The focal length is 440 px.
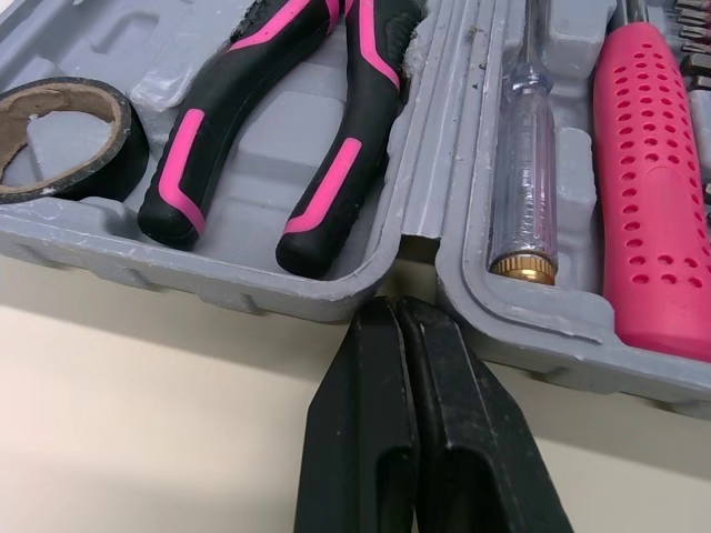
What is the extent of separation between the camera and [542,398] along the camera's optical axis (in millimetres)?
94

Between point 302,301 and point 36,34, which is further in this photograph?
point 36,34

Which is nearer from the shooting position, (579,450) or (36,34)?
(579,450)

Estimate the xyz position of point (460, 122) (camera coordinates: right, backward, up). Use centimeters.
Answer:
(2.4, -10.2, 3.4)

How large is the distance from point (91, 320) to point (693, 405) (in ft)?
0.423

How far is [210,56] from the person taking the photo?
115mm

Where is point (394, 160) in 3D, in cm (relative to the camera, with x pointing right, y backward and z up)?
(0.9, -10.0, 2.4)

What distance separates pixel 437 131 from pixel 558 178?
33mm

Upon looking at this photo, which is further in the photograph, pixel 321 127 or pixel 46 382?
pixel 321 127

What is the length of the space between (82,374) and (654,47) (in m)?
0.167

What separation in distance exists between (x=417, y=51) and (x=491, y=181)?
0.162 feet

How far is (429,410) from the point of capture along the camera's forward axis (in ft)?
0.201

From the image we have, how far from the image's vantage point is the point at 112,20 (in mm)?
134

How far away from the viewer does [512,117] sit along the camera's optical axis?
0.112 metres

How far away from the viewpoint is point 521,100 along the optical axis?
0.378ft

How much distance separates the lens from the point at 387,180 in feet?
0.321

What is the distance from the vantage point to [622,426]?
0.300ft

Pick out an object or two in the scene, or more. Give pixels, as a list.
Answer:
- clear screwdriver (529,168)
